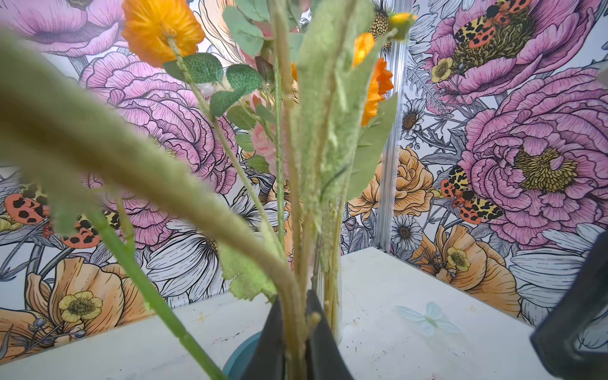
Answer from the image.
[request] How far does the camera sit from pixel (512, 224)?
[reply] 517 millimeters, roughly.
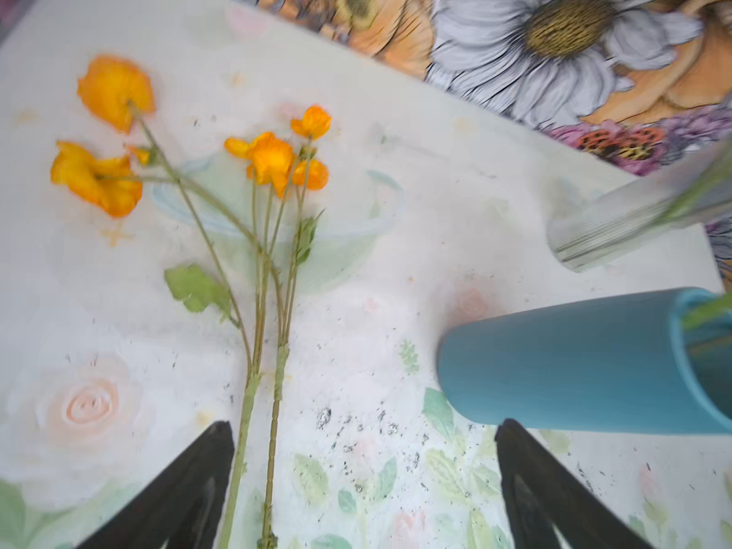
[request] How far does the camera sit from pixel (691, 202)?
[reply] 334 millimeters, roughly.
